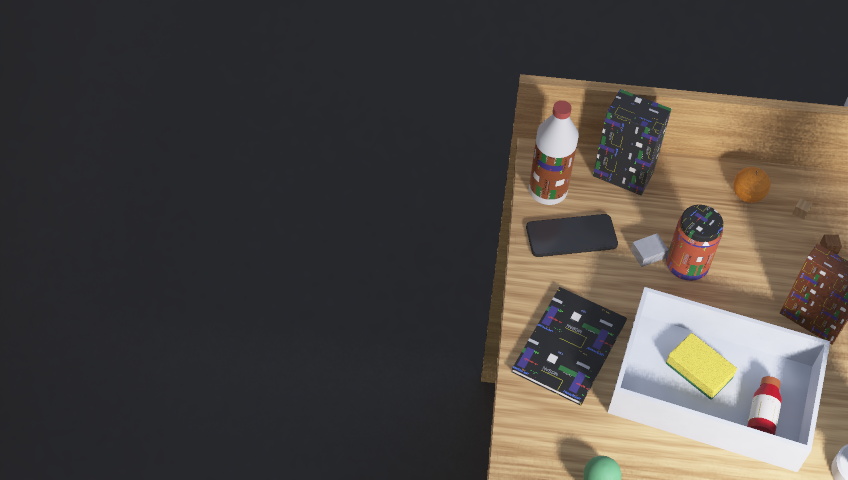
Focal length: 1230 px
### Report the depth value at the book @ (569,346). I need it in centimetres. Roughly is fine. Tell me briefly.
199 centimeters or so.

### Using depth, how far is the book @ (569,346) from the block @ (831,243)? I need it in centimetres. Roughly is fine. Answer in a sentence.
It comes to 51 centimeters.

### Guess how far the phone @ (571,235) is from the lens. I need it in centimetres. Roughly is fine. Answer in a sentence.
It's 212 centimeters away.

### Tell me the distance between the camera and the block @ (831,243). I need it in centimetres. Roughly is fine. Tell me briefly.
Approximately 210 centimeters.

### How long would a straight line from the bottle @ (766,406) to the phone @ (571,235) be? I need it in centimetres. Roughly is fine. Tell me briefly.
Best guess: 44 centimeters.

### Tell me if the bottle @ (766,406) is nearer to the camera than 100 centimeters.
No.

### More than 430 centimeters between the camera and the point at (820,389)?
No.

